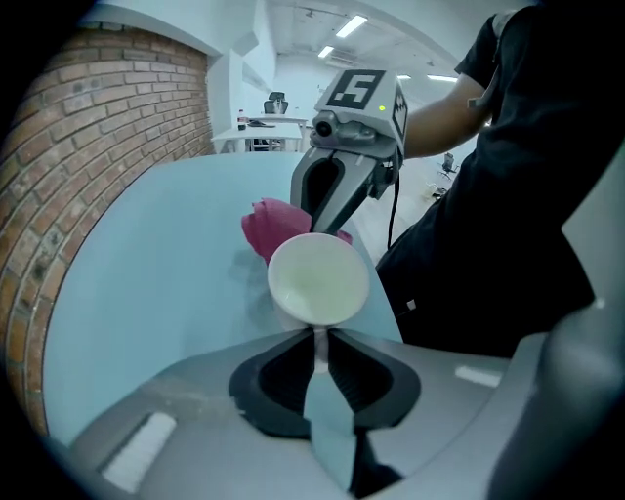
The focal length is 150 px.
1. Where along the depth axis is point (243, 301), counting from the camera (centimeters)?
The z-distance from the camera to point (243, 301) is 18.1cm.
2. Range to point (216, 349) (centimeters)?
The distance between the lens and point (216, 349) is 13.9cm.
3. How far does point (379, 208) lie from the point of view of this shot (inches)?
Relative to the camera, point (379, 208) sits at a depth of 72.4in.
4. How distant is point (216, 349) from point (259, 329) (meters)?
distance from point (259, 329) to point (216, 349) is roughly 0.059m
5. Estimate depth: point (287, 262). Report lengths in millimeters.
The camera sees point (287, 262) at a depth of 112mm.
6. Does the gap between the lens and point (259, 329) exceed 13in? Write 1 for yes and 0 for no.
0
